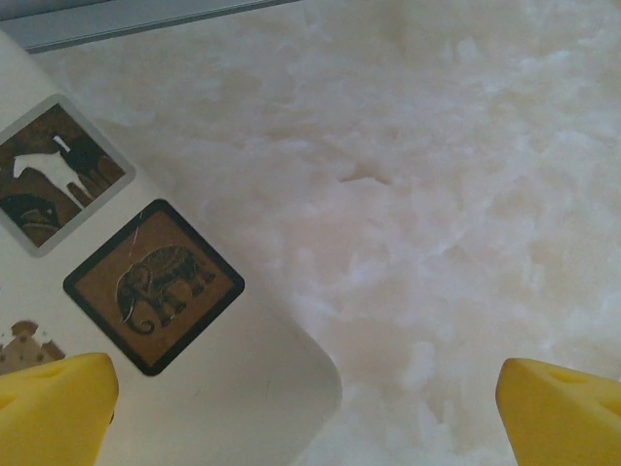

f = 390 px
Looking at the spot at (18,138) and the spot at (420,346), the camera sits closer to the spot at (18,138).
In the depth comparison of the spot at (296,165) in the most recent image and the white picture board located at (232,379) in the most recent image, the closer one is the white picture board located at (232,379) in the most recent image.
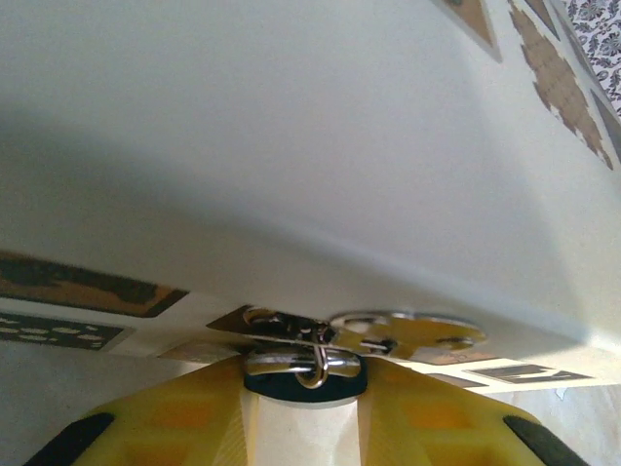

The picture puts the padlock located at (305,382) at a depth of 3.0 inches.
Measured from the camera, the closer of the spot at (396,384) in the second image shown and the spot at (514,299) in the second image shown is the spot at (514,299) in the second image shown.
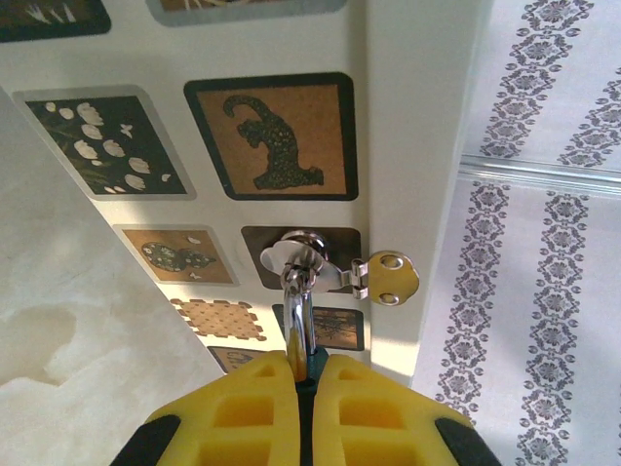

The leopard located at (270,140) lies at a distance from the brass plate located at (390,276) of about 1.7 inches.
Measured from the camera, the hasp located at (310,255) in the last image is 3.5 inches away.
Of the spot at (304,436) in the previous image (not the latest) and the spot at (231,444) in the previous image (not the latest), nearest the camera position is the spot at (231,444) in the previous image (not the latest).
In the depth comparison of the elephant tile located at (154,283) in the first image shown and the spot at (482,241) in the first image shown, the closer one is the elephant tile located at (154,283) in the first image shown.
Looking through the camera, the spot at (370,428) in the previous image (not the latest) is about 3.0 inches away.
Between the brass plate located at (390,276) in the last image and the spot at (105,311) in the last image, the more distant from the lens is the spot at (105,311) in the last image.
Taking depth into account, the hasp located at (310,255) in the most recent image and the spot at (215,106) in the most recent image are 1.6 inches apart.
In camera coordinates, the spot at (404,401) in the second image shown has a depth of 2.8 inches.
